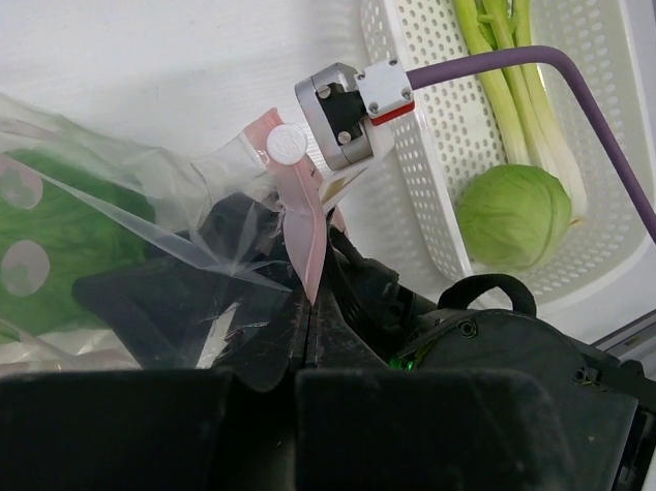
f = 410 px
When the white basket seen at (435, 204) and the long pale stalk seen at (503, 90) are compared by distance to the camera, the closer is the white basket.
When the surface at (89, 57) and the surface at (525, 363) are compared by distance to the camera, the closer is the surface at (525, 363).
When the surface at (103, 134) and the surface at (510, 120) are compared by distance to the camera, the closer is the surface at (103, 134).
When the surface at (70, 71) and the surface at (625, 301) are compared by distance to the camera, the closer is the surface at (70, 71).
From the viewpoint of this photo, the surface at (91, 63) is 30 cm away.
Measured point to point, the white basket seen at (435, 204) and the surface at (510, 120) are 14 cm apart.
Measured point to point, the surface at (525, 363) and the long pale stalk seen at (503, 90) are 34 cm apart.
